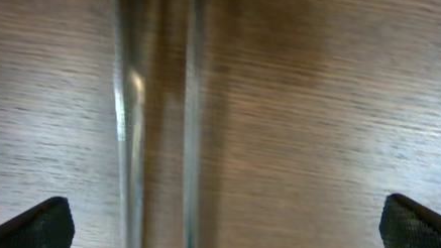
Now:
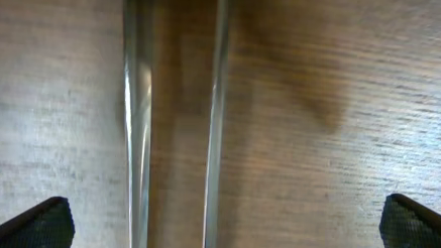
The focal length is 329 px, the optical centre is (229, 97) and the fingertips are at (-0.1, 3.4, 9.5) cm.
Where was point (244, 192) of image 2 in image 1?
[224, 188]
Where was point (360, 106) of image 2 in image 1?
[321, 117]
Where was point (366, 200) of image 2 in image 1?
[332, 199]
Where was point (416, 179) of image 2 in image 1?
[376, 182]
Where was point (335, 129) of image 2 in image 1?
[300, 136]
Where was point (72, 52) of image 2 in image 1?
[77, 67]
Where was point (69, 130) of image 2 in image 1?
[74, 131]
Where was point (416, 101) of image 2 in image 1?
[369, 114]
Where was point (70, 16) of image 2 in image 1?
[76, 38]
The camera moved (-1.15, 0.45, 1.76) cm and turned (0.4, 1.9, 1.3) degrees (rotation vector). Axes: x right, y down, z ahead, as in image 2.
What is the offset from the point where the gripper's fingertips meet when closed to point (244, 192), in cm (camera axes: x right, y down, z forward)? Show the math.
Match in image 1: (224, 188)
Lens distortion: small
Without the rotation = (224, 188) rotated by (-0.4, -1.9, -1.3) degrees = (215, 191)
Parallax in x = 215 - 244 = -29 px
Pixels from centre = 215 - 229 = -14 px
Depth = (focal length * move right - pixels from centre * move ahead) / parallax = (329 * (-1.15) - (-14) * 1.76) / (-29) = (-378.35 - (-24.64)) / (-29) = -353.71 / (-29) = 12.2 cm
Right of the camera = (x - centre x) * depth / focal length = (244 - 229) * 12.2 / 329 = 0.6 cm
Down from the camera = (y - centre y) * depth / focal length = (192 - 97) * 12.2 / 329 = 3.5 cm
Offset = (right, down, depth) - fingertips = (0.6, 3.5, 12.2) - (-0.1, 3.4, 9.5) = (0.7, 0.1, 2.7) cm
Would closing now pinch that exact spot? no
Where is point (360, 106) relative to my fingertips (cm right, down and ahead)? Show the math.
Match in image 1: (321, 117)
Lens distortion: small
Without the rotation = (321, 117) rotated by (-0.4, -1.9, -1.3) degrees = (310, 117)
Parallax in x = 310 - 360 = -50 px
Pixels from centre = 310 - 229 = 81 px
Depth = (focal length * move right - pixels from centre * move ahead) / parallax = (329 * (-1.15) - 81 * 1.76) / (-50) = (-378.35 - 142.56) / (-50) = -520.91 / (-50) = 10.4 cm
Right of the camera = (x - centre x) * depth / focal length = (360 - 229) * 10.4 / 329 = 4.1 cm
Down from the camera = (y - centre y) * depth / focal length = (106 - 97) * 10.4 / 329 = 0.3 cm
Offset = (right, down, depth) - fingertips = (4.1, 0.3, 10.4) - (-0.1, 3.4, 9.5) = (4.2, -3.1, 0.9) cm
Would closing now pinch that exact spot? no
